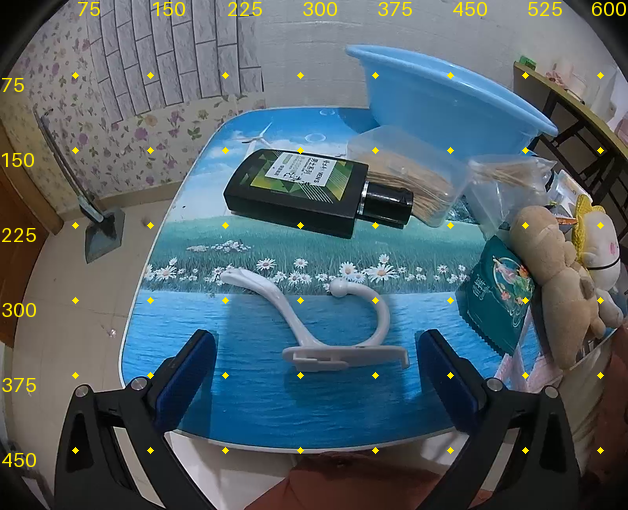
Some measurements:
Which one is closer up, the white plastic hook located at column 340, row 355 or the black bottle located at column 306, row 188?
The white plastic hook.
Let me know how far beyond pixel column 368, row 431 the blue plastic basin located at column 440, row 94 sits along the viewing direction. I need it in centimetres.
4.7cm.
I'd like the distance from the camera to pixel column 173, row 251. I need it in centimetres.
14.5cm.
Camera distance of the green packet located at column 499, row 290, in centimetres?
11.8cm.
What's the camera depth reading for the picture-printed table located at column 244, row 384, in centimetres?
10.1cm.
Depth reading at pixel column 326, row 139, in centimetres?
22.5cm.
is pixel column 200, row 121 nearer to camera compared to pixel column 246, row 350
No.
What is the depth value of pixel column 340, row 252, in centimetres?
14.4cm.
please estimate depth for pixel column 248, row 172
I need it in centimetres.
15.1cm.
